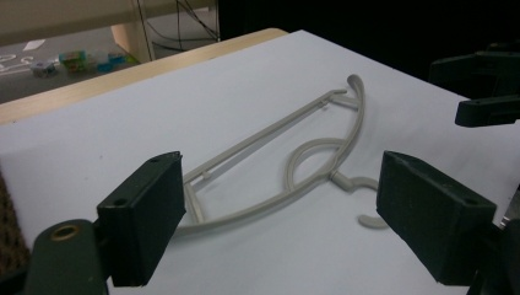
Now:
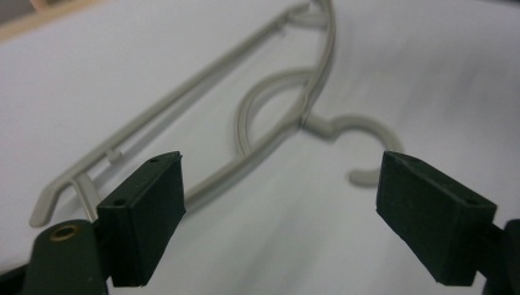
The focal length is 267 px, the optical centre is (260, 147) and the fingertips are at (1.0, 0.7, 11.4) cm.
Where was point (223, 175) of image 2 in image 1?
[271, 203]
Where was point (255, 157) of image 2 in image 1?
[296, 194]
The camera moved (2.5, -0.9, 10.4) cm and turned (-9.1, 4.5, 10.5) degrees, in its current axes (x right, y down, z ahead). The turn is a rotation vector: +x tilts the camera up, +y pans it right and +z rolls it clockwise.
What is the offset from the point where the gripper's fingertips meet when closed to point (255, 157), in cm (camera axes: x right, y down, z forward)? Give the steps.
Same point in image 1: (296, 194)
Lens distortion: small
Corrected for the turn = (296, 194) rotated by (9.1, -4.5, -10.5) degrees = (279, 146)
Shift in x = 279 − 255 = 24 px
Pixels from centre = 279 − 260 = 19 px
Depth = (focal length × move right − pixels from centre × move ahead) / shift = (267 × 2.5 − 19 × 10.4) / 24 = (667.5 − 197.6) / 24 = 469.9 / 24 = 19.6 cm
Right of the camera = (x − centre x) × depth / focal length = (255 − 260) × 19.6 / 267 = -0.4 cm
Down from the camera = (y − centre y) × depth / focal length = (157 − 147) × 19.6 / 267 = 0.7 cm
Offset = (right, down, depth) − fingertips = (-0.4, 0.7, 19.6) − (1.0, 0.7, 11.4) = (-1.4, 0.0, 8.2) cm
Between the fingers? no
